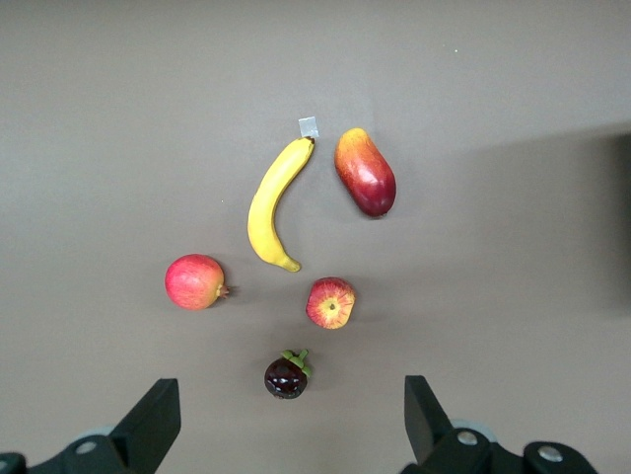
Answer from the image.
Tell me how far into the scene the dark mangosteen at column 286, row 375 sits, measured from the camera.
Answer:
534 mm
In this picture, how far from the camera is the plainer red fruit at column 194, row 282?
Answer:
504 mm
What depth would a depth sensor at the camera report for the red-and-yellow mango at column 365, row 173?
Answer:
489 mm
Would you say the surface at column 439, row 172 sits under 1100 mm away from the camera? (Y/N)
Answer:
Y
please estimate depth for the banana at column 271, row 203
Answer:
519 mm
What's the distance to the apple at column 330, row 302 from the camera position?
Answer:
504 mm
Let me know the depth of the surface at column 465, row 166.
Answer:
538 mm
Find the depth of the surface at column 264, row 345.
Answer:
579 mm
